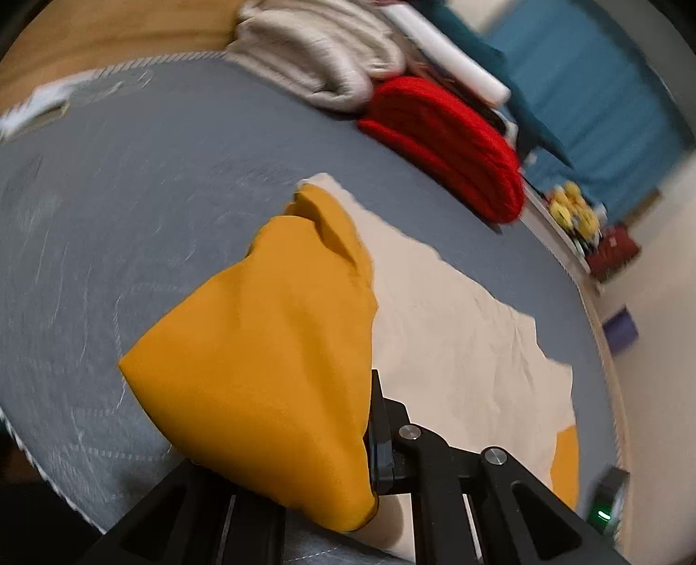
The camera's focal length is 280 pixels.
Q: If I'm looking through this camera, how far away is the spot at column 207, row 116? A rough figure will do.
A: about 42 cm
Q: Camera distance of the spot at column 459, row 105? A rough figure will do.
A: about 67 cm
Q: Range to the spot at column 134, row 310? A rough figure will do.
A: about 19 cm
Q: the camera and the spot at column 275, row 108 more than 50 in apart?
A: no
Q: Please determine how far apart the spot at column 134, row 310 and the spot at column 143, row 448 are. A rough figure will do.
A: about 11 cm
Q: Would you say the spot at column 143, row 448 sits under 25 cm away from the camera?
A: yes
